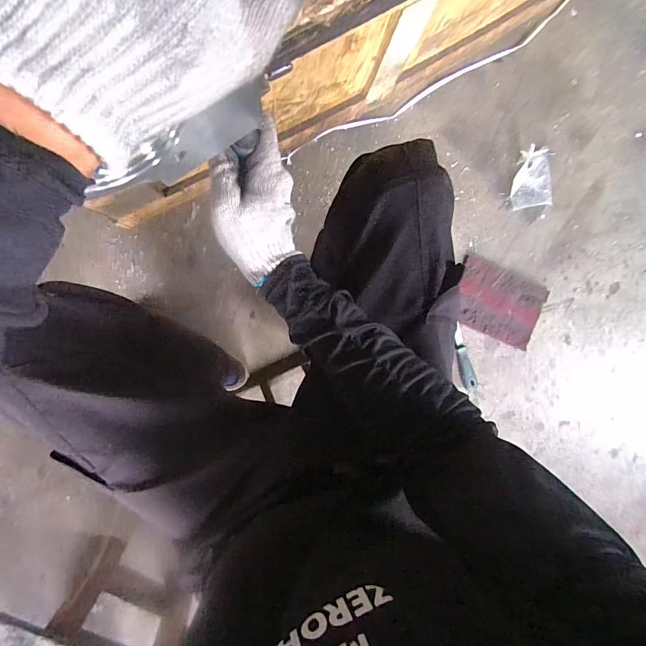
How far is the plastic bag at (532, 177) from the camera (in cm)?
81.9
